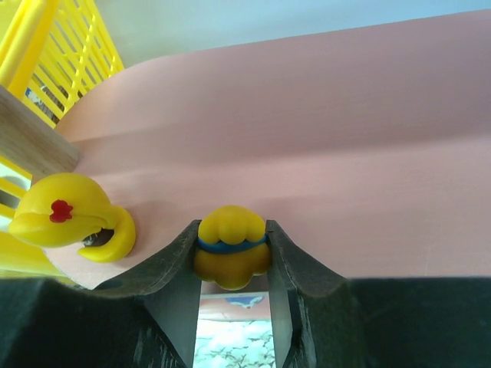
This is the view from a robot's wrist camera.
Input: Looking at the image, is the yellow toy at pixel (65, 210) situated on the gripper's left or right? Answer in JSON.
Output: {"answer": "left"}
